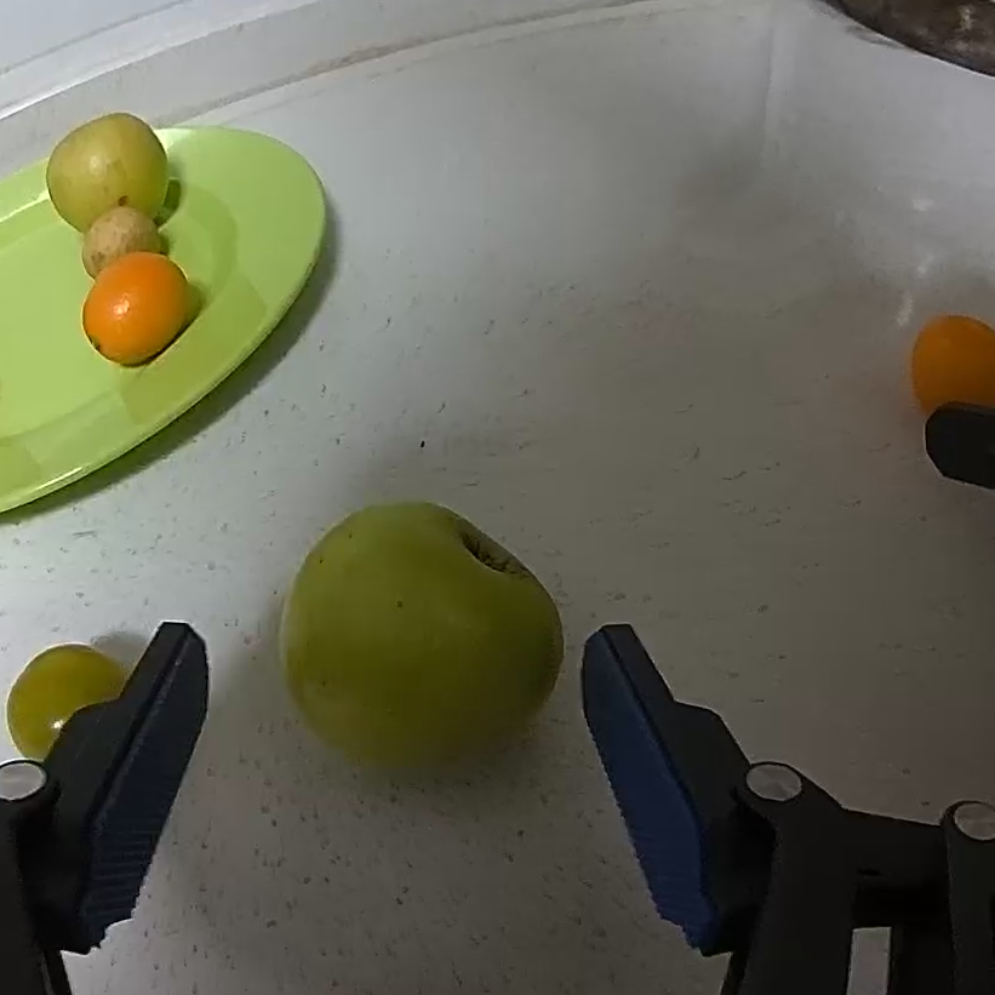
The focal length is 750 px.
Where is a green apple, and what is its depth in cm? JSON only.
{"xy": [418, 638], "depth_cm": 11.0}
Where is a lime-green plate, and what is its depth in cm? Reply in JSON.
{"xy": [62, 413], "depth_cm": 21.4}
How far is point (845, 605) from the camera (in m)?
0.146
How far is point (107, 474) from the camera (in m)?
0.203
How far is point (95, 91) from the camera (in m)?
0.336
